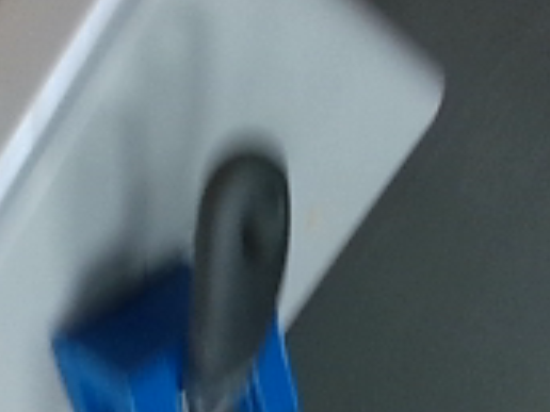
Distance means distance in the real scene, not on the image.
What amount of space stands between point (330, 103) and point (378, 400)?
257 mm

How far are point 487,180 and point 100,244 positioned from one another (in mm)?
304

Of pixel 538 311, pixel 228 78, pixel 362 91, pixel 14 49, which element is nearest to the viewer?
pixel 14 49

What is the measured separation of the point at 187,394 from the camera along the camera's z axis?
249 mm

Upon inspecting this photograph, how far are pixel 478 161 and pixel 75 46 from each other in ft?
1.126

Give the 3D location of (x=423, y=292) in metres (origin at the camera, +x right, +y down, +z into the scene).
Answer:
(0.079, 0.046, 0.523)

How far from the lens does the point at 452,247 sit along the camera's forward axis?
20.50 inches

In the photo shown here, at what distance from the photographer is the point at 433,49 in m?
0.547

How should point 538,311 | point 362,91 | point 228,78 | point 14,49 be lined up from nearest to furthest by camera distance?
point 14,49 < point 228,78 < point 362,91 < point 538,311

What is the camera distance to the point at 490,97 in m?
0.527

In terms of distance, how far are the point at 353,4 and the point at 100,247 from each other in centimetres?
10.6

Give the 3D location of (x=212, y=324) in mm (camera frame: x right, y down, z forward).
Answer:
(-14, 27, 222)

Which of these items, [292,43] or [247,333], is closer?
[247,333]

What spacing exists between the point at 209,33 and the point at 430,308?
310mm

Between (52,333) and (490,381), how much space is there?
0.955ft

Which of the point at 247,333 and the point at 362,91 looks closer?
the point at 247,333

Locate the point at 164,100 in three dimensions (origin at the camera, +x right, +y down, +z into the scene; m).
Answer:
(-0.028, -0.027, 0.245)

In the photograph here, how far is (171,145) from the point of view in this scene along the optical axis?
25.8 cm

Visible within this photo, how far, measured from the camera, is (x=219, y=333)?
0.224 m

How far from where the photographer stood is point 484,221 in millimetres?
515

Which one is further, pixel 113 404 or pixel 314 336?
pixel 314 336

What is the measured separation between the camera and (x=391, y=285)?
0.532 meters

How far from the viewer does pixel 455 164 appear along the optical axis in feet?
1.733
